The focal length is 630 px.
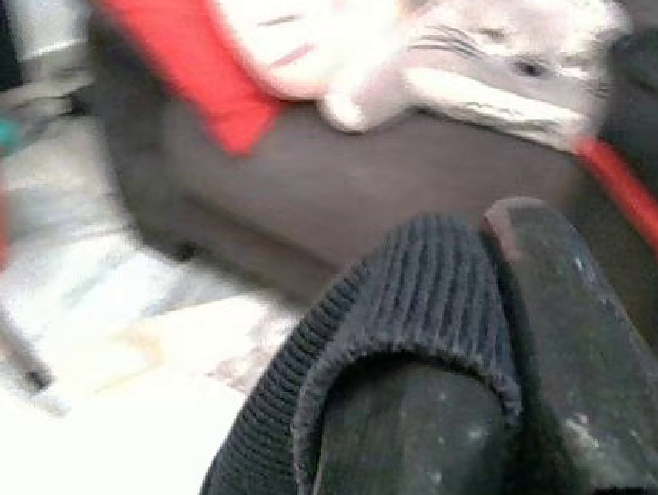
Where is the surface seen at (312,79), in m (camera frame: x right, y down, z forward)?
(-0.021, -0.231, 0.876)

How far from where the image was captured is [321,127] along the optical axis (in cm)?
91.1

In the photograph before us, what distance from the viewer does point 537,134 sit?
88.8 cm

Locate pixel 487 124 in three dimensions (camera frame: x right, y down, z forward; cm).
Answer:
(23.1, -18.0, 89.9)

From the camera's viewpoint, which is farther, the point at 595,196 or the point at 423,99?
the point at 423,99

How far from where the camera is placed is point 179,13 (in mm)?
888

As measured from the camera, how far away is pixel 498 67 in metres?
0.851

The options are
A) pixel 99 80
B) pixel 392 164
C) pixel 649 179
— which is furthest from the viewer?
pixel 99 80

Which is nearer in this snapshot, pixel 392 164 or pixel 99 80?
pixel 392 164

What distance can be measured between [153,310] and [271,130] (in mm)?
443

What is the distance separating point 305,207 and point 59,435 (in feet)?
1.618

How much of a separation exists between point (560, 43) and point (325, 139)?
0.347m

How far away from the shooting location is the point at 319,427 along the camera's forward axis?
2.54 inches

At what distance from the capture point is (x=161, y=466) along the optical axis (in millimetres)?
922

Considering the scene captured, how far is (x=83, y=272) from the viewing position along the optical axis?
1.253 meters

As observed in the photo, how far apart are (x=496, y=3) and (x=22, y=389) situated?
2.985 feet

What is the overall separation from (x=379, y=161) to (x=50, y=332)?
0.652 meters

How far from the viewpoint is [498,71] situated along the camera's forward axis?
2.798 feet

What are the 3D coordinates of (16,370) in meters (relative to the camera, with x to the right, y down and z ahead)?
(-0.493, 0.197, 1.051)

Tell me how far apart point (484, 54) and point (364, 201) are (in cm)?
25.9

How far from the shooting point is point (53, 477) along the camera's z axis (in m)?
0.906

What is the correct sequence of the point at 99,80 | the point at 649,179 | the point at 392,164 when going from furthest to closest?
the point at 99,80 > the point at 392,164 > the point at 649,179

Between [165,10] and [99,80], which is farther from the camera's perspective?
[99,80]
